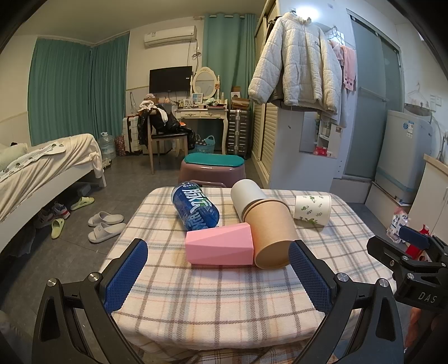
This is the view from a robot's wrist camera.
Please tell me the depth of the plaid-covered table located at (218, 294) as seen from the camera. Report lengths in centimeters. About 21.1 cm.
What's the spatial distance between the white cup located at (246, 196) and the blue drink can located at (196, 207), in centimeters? approx 10.3 cm
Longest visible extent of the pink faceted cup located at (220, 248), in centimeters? It's about 9.6 cm long.
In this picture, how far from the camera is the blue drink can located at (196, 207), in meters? About 0.291 m.
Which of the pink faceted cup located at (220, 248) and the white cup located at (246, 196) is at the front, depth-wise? The pink faceted cup is nearer.
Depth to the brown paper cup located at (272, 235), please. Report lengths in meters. The camera is 0.226 m from the brown paper cup located at (272, 235).
